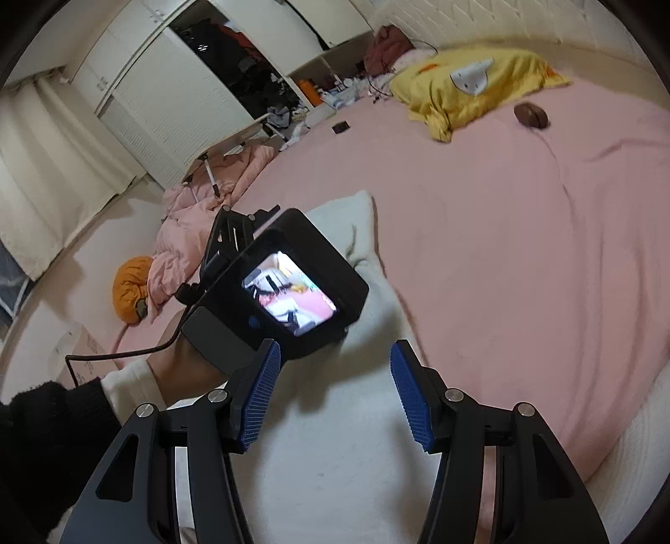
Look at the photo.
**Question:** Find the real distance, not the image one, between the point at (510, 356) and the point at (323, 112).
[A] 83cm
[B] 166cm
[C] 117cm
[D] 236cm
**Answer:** B

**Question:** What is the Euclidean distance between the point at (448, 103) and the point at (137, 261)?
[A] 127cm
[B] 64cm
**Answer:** A

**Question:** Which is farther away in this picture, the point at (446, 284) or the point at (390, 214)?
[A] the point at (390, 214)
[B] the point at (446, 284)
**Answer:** A

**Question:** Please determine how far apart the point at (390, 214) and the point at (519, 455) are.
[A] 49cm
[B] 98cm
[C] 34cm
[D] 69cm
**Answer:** C

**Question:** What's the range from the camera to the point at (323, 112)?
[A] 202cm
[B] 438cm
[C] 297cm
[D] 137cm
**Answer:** D

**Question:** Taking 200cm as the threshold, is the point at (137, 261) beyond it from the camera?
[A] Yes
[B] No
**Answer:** B

